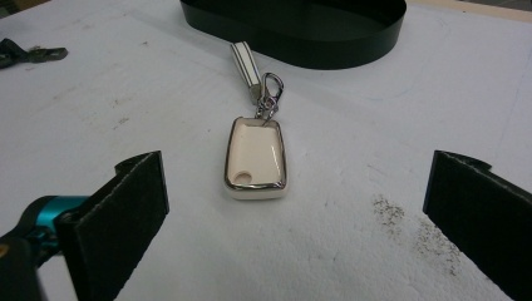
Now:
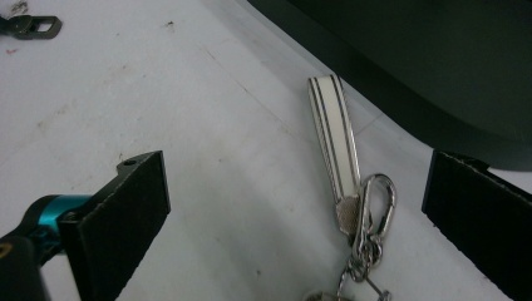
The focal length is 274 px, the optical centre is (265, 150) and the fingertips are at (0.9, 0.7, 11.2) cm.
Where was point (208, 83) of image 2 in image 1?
[172, 63]
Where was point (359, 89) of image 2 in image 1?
[262, 52]
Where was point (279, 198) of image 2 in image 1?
[218, 99]
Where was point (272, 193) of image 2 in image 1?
[214, 98]
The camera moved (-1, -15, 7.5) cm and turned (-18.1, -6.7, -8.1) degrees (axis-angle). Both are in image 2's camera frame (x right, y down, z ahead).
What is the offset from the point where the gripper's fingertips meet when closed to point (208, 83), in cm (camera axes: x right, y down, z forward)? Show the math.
Match in image 1: (172, 63)
Lens distortion: small
Corrected for the turn = (172, 63) rotated by (18.1, 6.7, 8.1) degrees = (215, -54)
Shift in y = -54 - 83 = -137 px
Pixels from centre = -54 - 150 = -204 px
Depth = (focal length · move down - pixels from centre · move ahead) / shift = (274 · (-15) - (-204) · 7.5) / (-137) = (-4110 - (-1530)) / (-137) = -2580 / (-137) = 18.8 cm
Right of the camera = (x - centre x) · depth / focal length = (208 - 265) · 18.8 / 274 = -3.9 cm
Down from the camera = (y - centre y) · depth / focal length = (83 - 150) · 18.8 / 274 = -4.6 cm
Offset = (right, down, depth) - fingertips = (-3.9, -4.6, 18.8) - (0.9, 0.7, 11.2) = (-4.8, -5.3, 7.6) cm
Between the fingers? no
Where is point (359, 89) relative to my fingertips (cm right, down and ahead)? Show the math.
Match in image 1: (262, 52)
Lens distortion: small
Corrected for the turn = (262, 52) rotated by (18.1, 6.7, 8.1) degrees = (321, -61)
Shift in y = -61 - 89 = -150 px
Pixels from centre = -61 - 150 = -211 px
Depth = (focal length · move down - pixels from centre · move ahead) / shift = (274 · (-15) - (-211) · 7.5) / (-150) = (-4110 - (-1582.5)) / (-150) = -2527.5 / (-150) = 16.9 cm
Right of the camera = (x - centre x) · depth / focal length = (359 - 265) · 16.9 / 274 = 5.8 cm
Down from the camera = (y - centre y) · depth / focal length = (89 - 150) · 16.9 / 274 = -3.8 cm
Offset = (right, down, depth) - fingertips = (5.8, -3.8, 16.9) - (0.9, 0.7, 11.2) = (4.9, -4.5, 5.7) cm
Between the fingers? no
